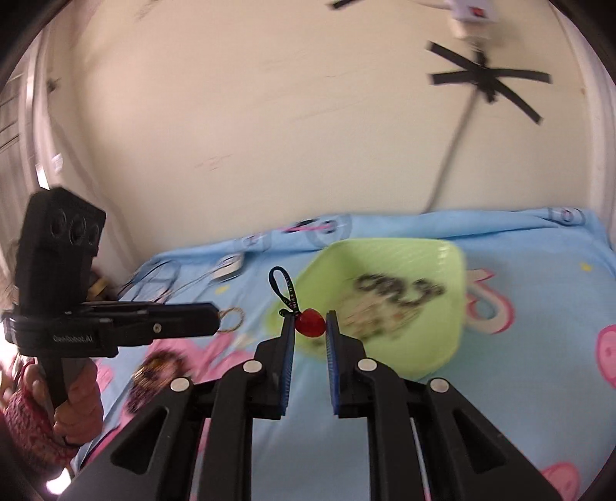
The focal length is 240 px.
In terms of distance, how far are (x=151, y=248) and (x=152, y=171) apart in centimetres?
29.1

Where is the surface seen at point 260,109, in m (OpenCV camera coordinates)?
(-0.083, -0.261, 0.333)

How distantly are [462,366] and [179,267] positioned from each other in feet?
2.093

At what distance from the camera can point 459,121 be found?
24.8 centimetres

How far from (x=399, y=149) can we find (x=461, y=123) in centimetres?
11.1

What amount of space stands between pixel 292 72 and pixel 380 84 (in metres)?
0.138

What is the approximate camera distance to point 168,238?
0.602 meters

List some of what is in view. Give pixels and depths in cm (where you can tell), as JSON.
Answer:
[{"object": "dark looped strap", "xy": [285, 289]}, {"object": "red charm", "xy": [308, 323], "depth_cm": 13.1}, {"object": "dark chain", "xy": [396, 289]}, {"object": "dark beaded bracelet", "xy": [153, 370]}, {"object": "light green tray", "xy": [442, 347]}]

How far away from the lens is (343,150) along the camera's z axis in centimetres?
34.0

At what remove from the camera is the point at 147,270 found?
636 millimetres

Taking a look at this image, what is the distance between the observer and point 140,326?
103mm

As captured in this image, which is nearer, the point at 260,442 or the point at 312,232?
the point at 260,442

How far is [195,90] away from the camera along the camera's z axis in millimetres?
330

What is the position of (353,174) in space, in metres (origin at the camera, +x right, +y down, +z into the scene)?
(0.070, -0.144, 0.358)

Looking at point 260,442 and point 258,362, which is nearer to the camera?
point 258,362

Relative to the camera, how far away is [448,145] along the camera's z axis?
10.87 inches

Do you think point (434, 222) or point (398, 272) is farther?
point (434, 222)

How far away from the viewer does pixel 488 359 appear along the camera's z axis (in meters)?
0.156
